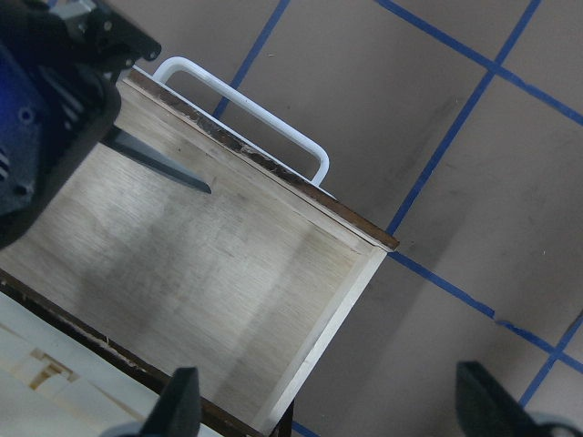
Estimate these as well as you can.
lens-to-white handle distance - 0.35 meters
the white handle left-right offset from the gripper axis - left 0.11 meters
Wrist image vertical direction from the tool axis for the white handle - up
